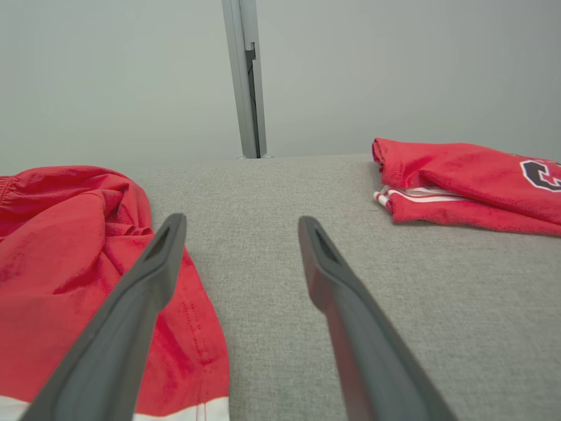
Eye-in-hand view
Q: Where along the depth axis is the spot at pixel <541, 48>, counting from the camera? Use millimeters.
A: 595 millimeters
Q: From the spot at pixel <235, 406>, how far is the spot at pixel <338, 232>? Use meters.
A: 0.16 meters
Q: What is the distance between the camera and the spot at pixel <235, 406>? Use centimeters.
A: 16 centimeters
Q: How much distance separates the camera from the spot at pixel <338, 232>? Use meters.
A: 0.27 meters
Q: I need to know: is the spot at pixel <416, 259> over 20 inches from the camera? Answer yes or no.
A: no
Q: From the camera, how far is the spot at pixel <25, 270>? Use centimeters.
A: 20 centimeters
